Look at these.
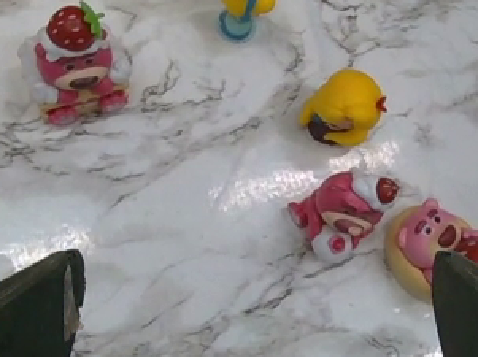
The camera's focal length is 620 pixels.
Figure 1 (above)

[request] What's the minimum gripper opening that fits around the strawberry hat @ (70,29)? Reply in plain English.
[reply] I'd put it at 2.7 cm.
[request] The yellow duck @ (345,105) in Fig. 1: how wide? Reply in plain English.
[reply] About 3.7 cm.
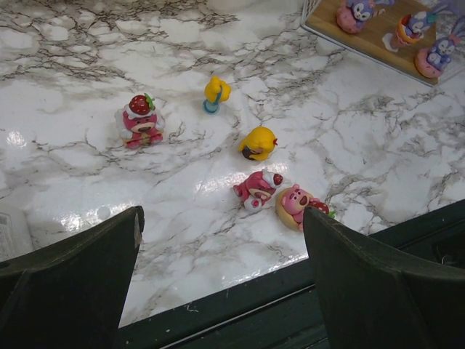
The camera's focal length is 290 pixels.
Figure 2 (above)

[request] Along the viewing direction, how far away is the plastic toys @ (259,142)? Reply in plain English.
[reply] About 34.5 cm from the camera.
